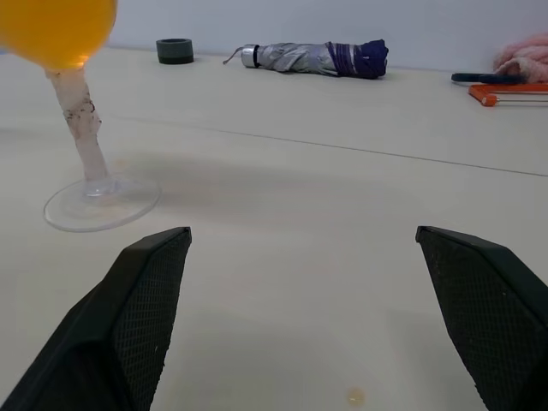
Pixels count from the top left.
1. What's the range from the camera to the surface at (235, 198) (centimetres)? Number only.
22.8
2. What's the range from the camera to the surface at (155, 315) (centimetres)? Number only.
7.4
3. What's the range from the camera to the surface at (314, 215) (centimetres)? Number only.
20.9
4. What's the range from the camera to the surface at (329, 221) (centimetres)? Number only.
20.3
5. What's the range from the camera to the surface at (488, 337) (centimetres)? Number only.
7.1
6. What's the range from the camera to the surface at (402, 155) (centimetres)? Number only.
28.6
